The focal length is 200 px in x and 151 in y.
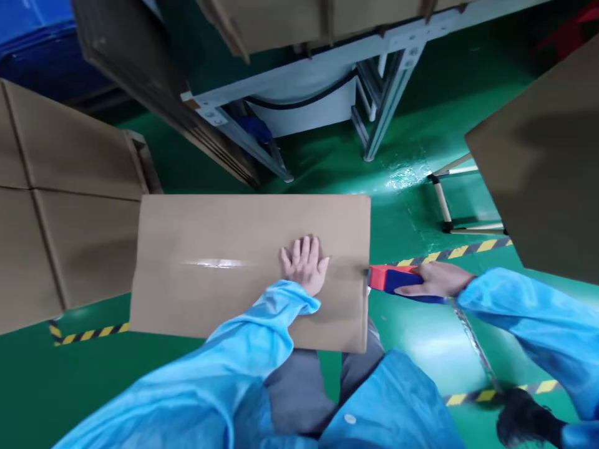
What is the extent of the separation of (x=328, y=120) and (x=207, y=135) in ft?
2.015

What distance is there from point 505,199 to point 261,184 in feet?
3.811

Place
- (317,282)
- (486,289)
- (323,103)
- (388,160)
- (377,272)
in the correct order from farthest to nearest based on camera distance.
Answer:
(388,160)
(323,103)
(317,282)
(377,272)
(486,289)

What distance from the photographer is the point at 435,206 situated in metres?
0.961

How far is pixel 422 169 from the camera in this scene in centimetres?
100.2

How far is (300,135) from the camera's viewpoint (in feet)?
3.451

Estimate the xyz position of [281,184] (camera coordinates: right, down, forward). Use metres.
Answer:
(-0.101, -0.307, 1.157)

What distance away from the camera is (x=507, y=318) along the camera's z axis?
23.1 cm

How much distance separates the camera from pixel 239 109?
703 mm

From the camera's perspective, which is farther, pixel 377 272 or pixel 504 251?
pixel 504 251

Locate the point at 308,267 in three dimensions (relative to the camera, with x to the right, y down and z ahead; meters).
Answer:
(0.021, 0.126, 0.441)

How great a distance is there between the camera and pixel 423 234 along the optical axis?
0.992 metres

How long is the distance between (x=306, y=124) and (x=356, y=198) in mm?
750

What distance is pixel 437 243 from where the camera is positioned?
1000 millimetres

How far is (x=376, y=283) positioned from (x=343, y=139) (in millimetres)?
988

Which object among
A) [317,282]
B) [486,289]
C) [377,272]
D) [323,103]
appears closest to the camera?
[486,289]

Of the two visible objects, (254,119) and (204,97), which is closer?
(204,97)

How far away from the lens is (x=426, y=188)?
3.197 ft

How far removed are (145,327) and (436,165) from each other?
145.3 centimetres

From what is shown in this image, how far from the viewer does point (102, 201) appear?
1496 mm

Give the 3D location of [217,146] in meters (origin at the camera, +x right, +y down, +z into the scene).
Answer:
(-0.254, -0.325, 0.653)

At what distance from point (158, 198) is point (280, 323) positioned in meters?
0.512

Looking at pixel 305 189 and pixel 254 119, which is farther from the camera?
pixel 305 189
